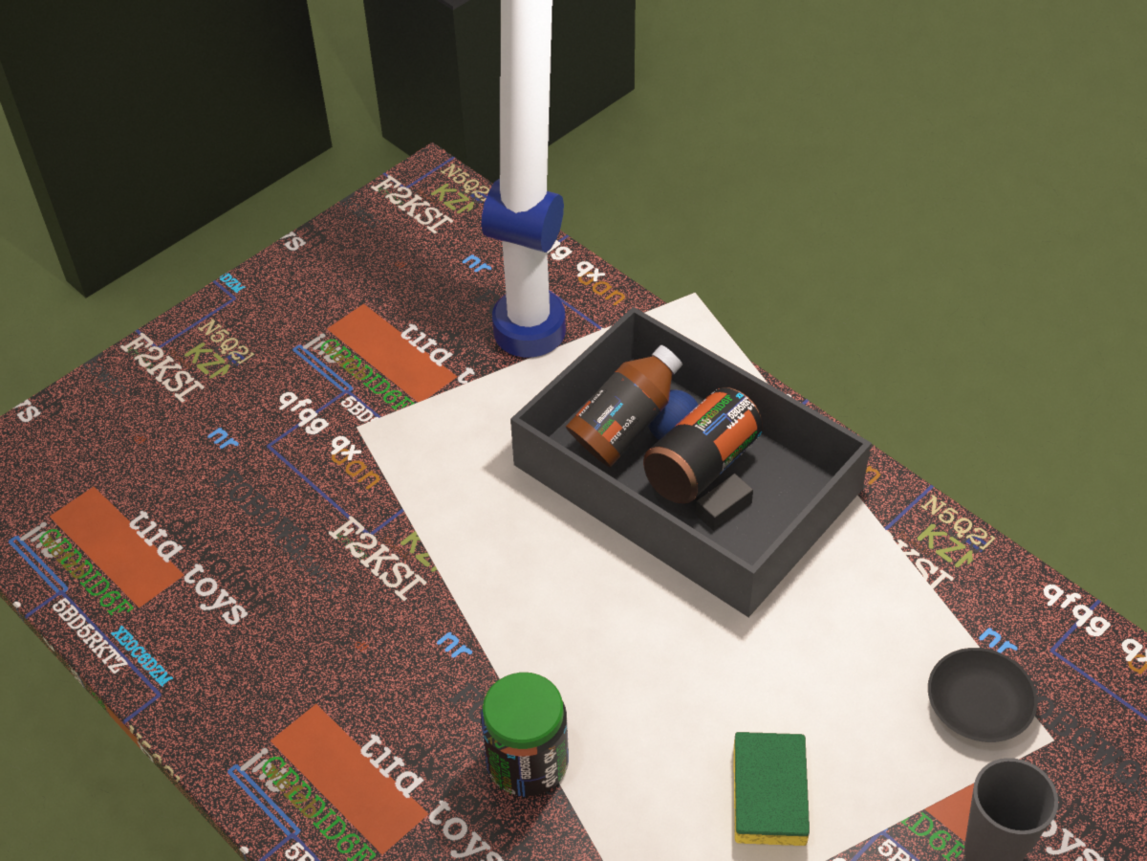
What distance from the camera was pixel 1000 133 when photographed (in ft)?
10.71

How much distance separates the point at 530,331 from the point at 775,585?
39.9 centimetres

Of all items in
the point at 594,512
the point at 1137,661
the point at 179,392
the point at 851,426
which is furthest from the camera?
the point at 851,426

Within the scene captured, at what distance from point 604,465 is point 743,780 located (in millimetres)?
391

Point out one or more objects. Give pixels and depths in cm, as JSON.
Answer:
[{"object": "sponge", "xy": [770, 788], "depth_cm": 141.4}, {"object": "bottle", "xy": [625, 406], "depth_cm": 160.8}]

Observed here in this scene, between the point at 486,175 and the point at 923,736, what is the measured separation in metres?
1.93

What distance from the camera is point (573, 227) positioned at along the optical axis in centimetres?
311.5

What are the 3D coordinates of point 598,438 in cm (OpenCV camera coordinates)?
(2.5, 0.8, 160.3)

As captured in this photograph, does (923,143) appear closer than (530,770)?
No

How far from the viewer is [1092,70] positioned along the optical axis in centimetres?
338.7

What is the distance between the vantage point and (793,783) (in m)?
1.42

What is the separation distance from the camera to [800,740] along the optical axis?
4.736ft

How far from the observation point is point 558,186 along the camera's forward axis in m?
3.19

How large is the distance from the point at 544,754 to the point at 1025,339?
179.2 centimetres

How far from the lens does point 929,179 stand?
3.18 metres

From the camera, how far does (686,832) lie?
55.78 inches

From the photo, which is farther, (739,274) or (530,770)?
(739,274)

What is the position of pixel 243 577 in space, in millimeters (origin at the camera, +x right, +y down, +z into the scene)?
(-327, 145, 1599)
